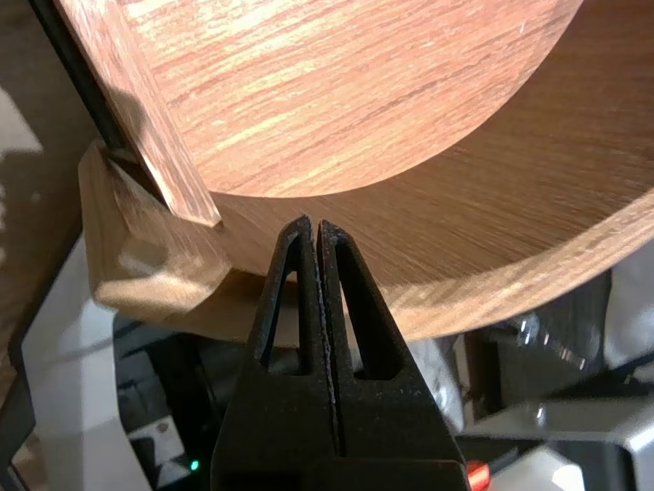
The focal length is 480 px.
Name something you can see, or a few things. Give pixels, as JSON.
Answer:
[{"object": "pulled-out curved light-wood drawer", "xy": [536, 220]}]

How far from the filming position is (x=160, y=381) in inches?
21.25

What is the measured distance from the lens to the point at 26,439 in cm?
47.0

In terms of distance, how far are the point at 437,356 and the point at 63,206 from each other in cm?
54.0

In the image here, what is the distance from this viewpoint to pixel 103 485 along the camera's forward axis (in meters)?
0.51

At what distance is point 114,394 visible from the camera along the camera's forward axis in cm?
48.3

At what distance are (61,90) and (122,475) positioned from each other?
46.8 cm

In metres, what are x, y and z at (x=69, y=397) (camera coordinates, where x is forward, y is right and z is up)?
(0.463, -0.269, -0.159)

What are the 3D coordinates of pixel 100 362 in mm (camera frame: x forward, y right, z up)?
(466, -235, -122)

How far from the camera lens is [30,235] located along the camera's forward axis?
0.60 metres

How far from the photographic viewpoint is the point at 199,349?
559 millimetres

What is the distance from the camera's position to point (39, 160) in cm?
56.9

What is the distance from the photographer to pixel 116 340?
1.545 feet

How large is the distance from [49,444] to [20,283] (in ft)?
0.83

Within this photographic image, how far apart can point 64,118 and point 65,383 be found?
32.9 cm
